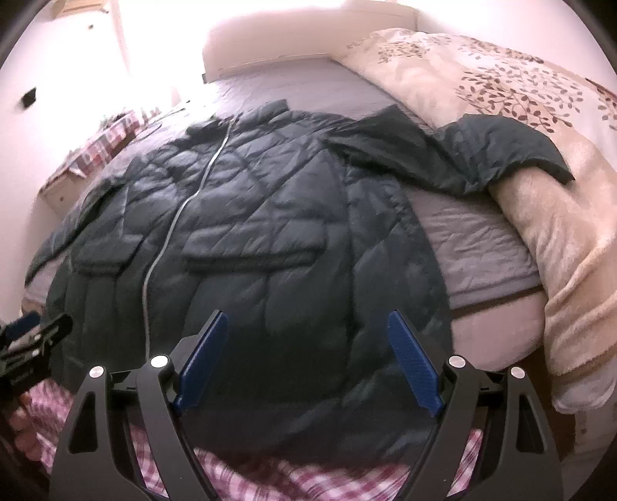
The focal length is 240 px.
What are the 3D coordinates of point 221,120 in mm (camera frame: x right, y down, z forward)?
(-201, -309, 470)

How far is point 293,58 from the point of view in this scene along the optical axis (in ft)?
4.567

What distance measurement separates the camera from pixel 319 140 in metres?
0.360

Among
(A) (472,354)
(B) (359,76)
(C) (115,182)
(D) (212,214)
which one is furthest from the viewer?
(B) (359,76)

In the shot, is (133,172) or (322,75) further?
(322,75)

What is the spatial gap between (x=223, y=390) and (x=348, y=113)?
58.5cm

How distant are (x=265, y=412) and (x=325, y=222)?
17.8 centimetres

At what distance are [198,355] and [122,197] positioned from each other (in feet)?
1.328

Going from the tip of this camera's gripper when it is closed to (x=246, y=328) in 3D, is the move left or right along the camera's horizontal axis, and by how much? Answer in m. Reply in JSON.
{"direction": "left", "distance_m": 0.048}

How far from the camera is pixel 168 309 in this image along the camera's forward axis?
0.184 m

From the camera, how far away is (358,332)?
0.169 meters

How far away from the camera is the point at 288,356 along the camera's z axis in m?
0.164

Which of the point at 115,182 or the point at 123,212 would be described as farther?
the point at 115,182

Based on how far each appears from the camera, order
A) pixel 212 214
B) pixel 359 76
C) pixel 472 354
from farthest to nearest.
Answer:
pixel 359 76, pixel 212 214, pixel 472 354

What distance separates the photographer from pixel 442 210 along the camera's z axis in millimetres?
267

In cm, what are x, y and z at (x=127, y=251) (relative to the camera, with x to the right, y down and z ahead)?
(-20.5, -0.2, 21.6)

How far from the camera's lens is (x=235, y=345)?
0.168m

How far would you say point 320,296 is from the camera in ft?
0.604

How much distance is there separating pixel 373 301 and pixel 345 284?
0.027 meters

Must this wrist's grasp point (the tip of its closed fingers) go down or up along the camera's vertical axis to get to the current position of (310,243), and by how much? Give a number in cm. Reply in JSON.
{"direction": "up", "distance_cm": 4.5}

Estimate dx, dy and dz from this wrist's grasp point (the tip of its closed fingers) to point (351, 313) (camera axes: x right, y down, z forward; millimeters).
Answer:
(33, 11, 48)

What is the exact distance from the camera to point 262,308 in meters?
0.181

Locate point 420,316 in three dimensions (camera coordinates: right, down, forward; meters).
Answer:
(0.087, 0.049, 0.164)

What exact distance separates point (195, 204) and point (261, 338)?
0.623 ft

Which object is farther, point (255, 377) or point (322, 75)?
point (322, 75)

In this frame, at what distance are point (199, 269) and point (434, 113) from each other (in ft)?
1.682

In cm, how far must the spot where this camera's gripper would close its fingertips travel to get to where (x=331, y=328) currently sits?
5.0
